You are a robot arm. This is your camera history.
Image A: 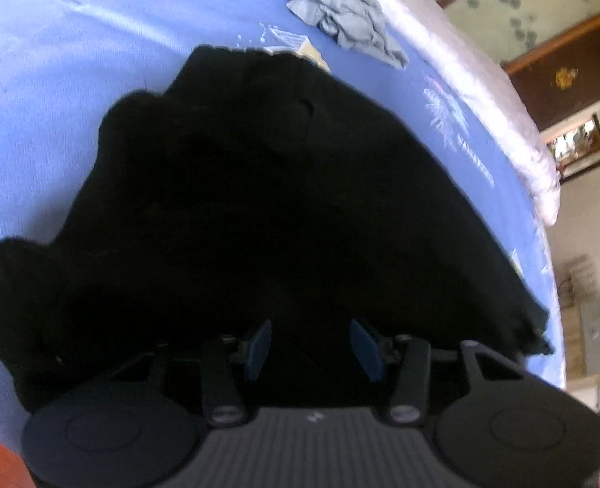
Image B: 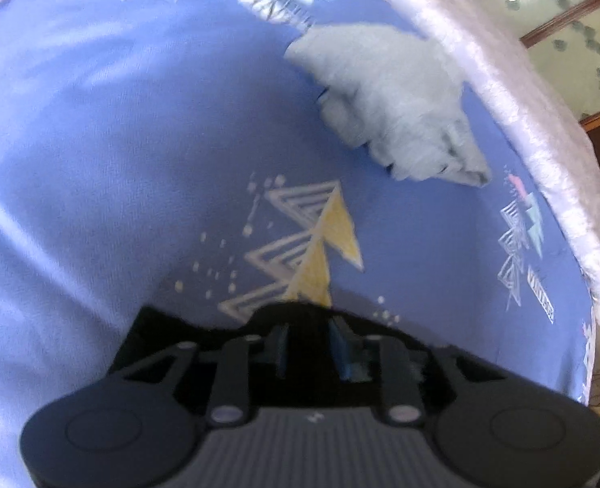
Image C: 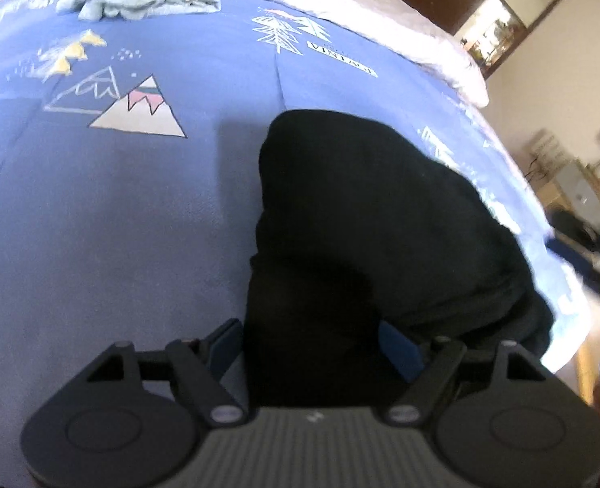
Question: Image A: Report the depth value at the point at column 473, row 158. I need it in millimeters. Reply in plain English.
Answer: The depth is 568 mm.

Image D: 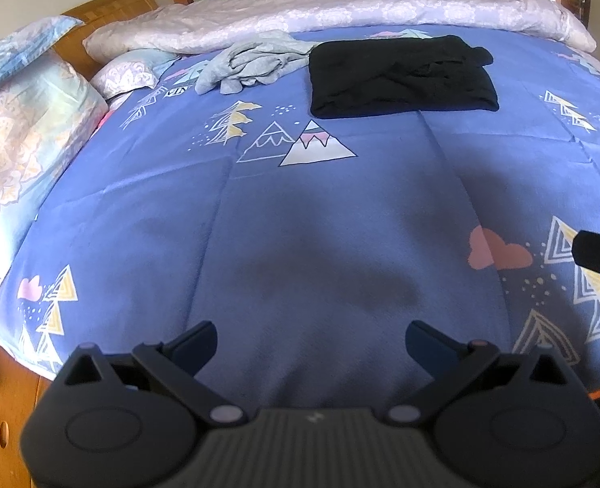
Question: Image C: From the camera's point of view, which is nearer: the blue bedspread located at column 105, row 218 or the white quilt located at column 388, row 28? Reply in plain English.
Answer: The blue bedspread sits closer.

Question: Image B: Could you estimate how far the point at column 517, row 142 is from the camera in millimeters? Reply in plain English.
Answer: About 498 mm.

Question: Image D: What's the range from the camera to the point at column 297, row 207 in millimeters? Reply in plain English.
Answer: It's 309 mm away.

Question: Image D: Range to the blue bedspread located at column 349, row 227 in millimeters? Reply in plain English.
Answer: 279 mm, roughly.

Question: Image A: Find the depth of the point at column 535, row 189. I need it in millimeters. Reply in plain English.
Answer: It's about 903 mm away.

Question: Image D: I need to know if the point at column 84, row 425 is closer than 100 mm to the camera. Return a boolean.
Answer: true

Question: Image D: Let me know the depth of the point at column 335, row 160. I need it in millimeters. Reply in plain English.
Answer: Somewhere near 346 mm.

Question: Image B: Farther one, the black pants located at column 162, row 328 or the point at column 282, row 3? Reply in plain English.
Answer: Looks like the point at column 282, row 3.

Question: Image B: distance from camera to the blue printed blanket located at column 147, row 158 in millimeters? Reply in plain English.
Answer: Approximately 156 mm.

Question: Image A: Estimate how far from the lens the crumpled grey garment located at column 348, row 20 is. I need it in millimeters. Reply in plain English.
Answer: Roughly 330 mm from the viewpoint.

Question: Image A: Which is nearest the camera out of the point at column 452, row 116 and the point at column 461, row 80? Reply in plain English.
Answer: The point at column 452, row 116, it seems.

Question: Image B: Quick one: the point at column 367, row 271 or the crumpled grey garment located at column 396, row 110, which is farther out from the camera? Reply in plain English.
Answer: Probably the point at column 367, row 271.

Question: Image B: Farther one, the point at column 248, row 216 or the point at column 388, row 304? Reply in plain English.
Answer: Looks like the point at column 388, row 304.

